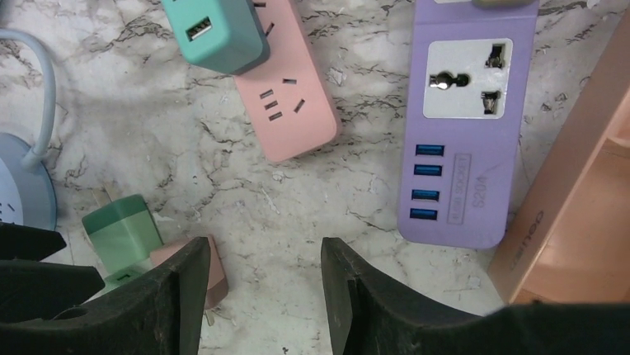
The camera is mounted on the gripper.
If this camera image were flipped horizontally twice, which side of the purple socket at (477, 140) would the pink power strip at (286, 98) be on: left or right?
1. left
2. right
1. left

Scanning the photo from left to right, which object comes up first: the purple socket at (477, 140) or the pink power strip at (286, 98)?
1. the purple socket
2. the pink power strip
2. the pink power strip

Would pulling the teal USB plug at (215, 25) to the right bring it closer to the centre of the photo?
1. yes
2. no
1. yes

